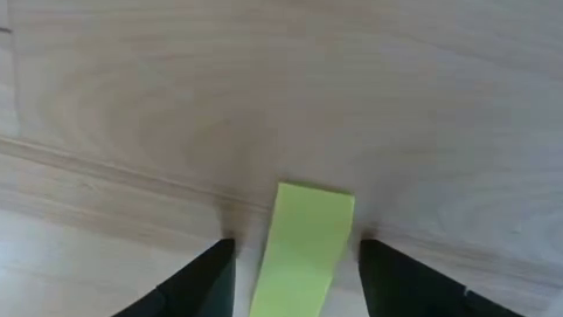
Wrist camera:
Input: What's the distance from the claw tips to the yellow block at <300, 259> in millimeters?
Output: 4 mm
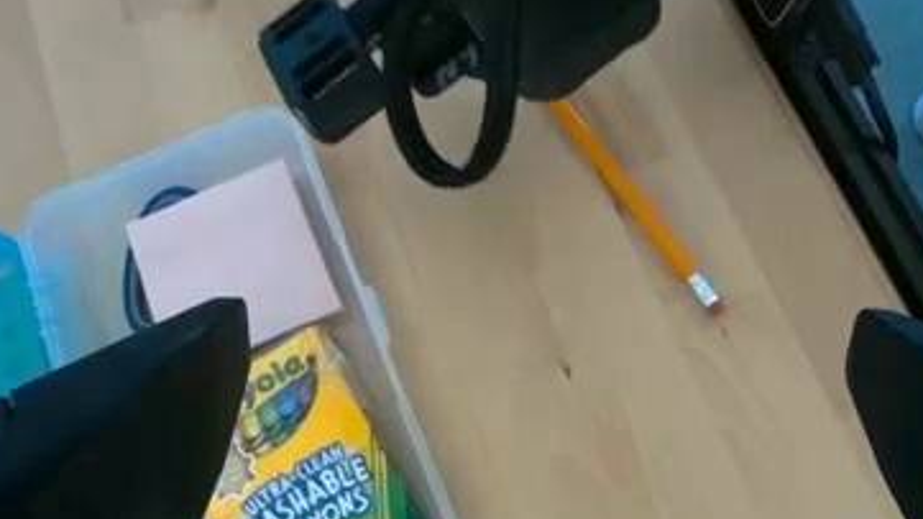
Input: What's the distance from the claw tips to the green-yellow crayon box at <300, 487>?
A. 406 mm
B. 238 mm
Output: B
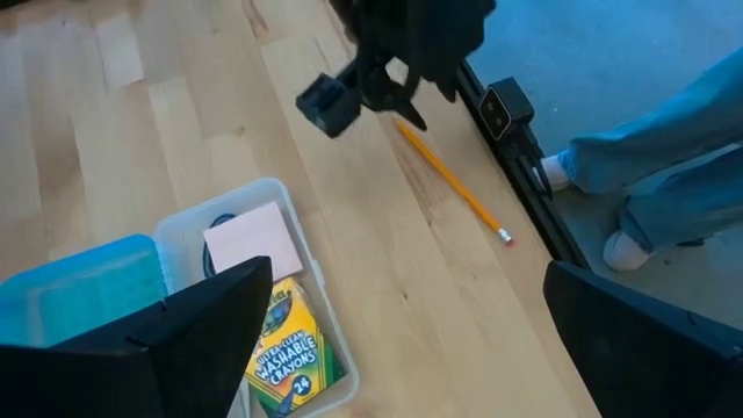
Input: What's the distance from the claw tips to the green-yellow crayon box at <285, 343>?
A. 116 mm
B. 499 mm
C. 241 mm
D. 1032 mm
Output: C
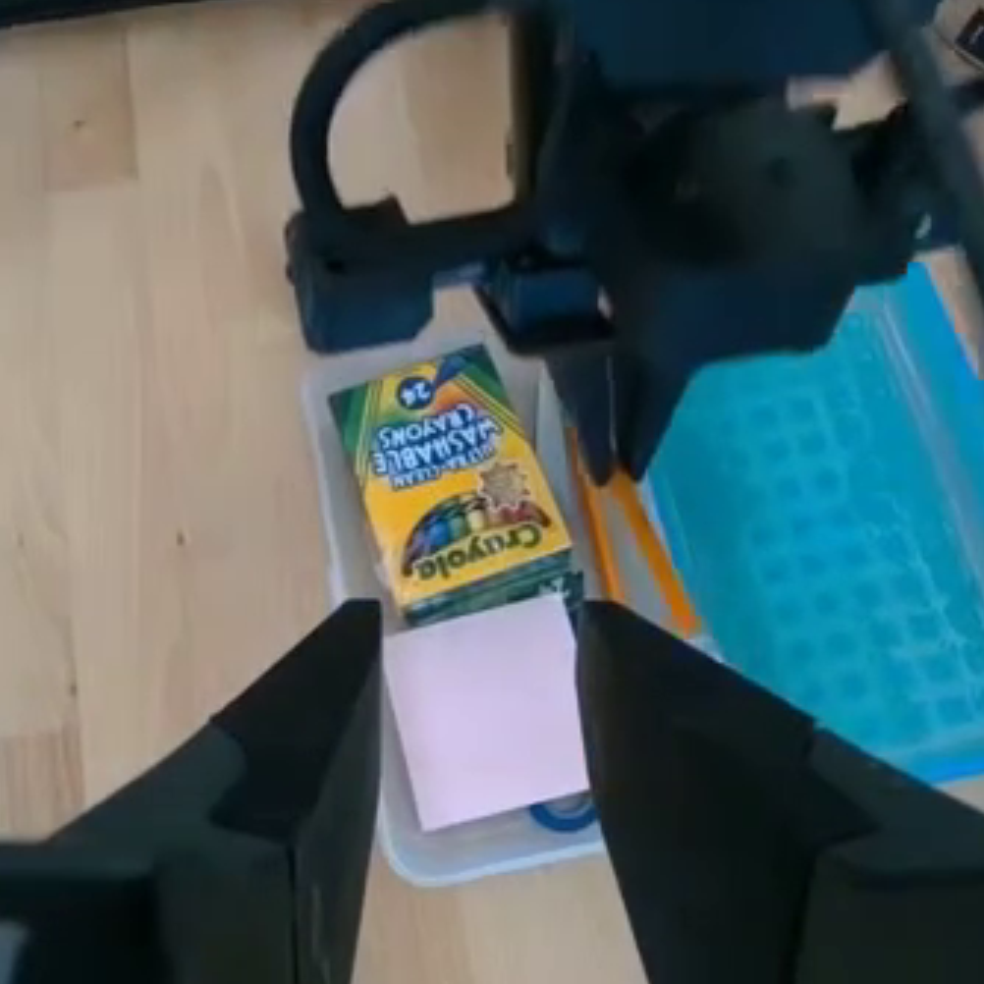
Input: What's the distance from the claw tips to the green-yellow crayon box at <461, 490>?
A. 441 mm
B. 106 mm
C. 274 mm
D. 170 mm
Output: C
